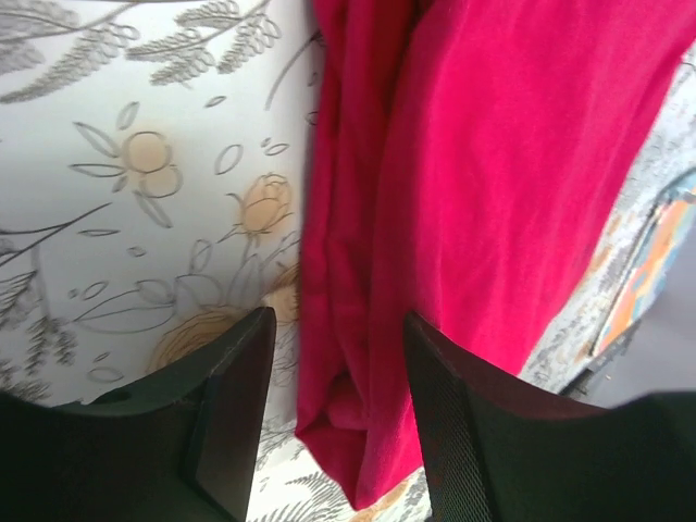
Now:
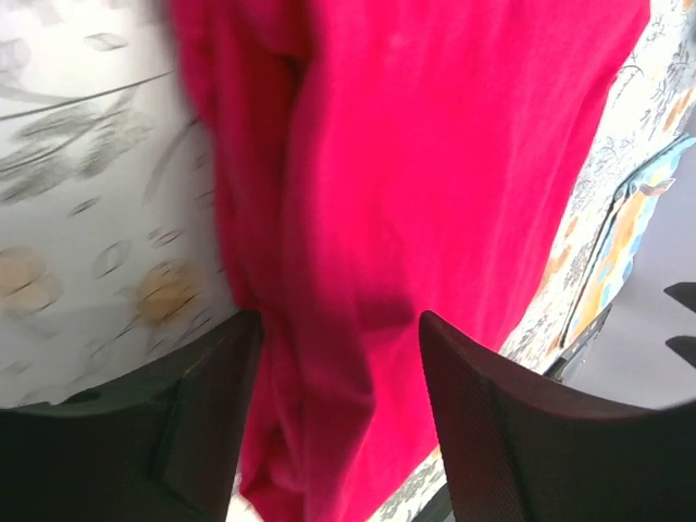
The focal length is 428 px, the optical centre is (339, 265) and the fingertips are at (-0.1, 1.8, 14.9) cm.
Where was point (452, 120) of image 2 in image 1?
[538, 68]
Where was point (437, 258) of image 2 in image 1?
[509, 205]
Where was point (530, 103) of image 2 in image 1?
[609, 64]
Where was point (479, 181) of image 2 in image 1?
[553, 135]
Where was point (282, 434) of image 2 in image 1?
[347, 370]
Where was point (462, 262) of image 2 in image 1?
[530, 215]
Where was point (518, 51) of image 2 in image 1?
[607, 6]
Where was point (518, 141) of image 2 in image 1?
[593, 102]
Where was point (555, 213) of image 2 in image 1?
[609, 194]
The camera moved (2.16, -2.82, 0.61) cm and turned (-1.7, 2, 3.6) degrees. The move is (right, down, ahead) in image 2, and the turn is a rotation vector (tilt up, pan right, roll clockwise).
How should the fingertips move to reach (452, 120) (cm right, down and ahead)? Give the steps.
Same point in image 1: (538, 68)
Lens distortion: small
With the camera's turn undone = (538, 68) rotated by (1.7, -2, -3.6) degrees = (510, 44)
Parallax in y = 44 − 120 = -76 px
Pixels from centre = 44 − 265 = -221 px
Depth = (focal length × move down − pixels from centre × move ahead) / parallax = (428 × (-2.82) − (-221) × 0.61) / (-76) = (-1206.96 − (-134.81)) / (-76) = -1072.15 / (-76) = 14.1 cm
Right of the camera = (x − centre x) × depth / focal length = (452 − 339) × 14.1 / 428 = 3.7 cm
Down from the camera = (y − centre y) × depth / focal length = (120 − 265) × 14.1 / 428 = -4.8 cm
Offset = (right, down, depth) − fingertips = (3.7, -4.8, 14.1) − (-0.1, 1.8, 14.9) = (3.8, -6.6, -0.8) cm
Between the fingers? no
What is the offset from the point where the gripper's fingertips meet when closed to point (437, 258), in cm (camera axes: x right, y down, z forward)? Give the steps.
Same point in image 1: (509, 205)
Lens distortion: small
With the camera's turn undone = (509, 205) rotated by (1.7, -2, -3.6) degrees = (488, 183)
Parallax in y = 183 − 258 = -75 px
Pixels from centre = 183 − 265 = -82 px
Depth = (focal length × move down − pixels from centre × move ahead) / parallax = (428 × (-2.82) − (-82) × 0.61) / (-75) = (-1206.96 − (-50.02)) / (-75) = -1156.94 / (-75) = 15.4 cm
Right of the camera = (x − centre x) × depth / focal length = (437 − 339) × 15.4 / 428 = 3.5 cm
Down from the camera = (y − centre y) × depth / focal length = (258 − 265) × 15.4 / 428 = -0.3 cm
Offset = (right, down, depth) − fingertips = (3.5, -0.3, 15.4) − (-0.1, 1.8, 14.9) = (3.6, -2.1, 0.5) cm
Between the fingers? no
